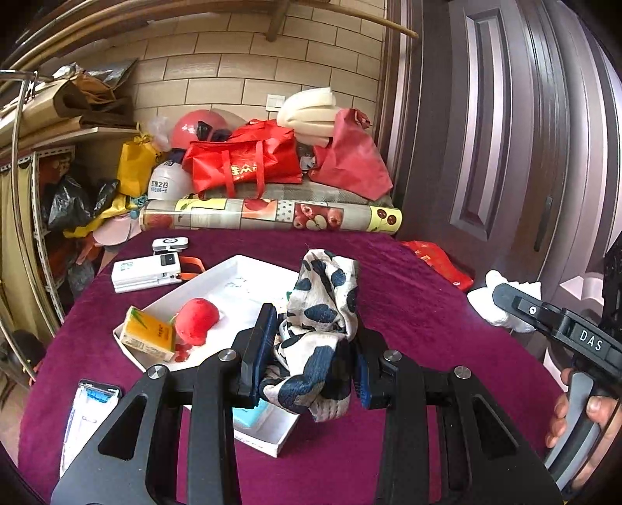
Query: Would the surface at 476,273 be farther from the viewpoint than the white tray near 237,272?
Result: Yes.
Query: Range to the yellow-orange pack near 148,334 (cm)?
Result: Around 23.6 cm.
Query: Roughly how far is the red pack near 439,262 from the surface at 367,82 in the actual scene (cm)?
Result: Around 97.8 cm.
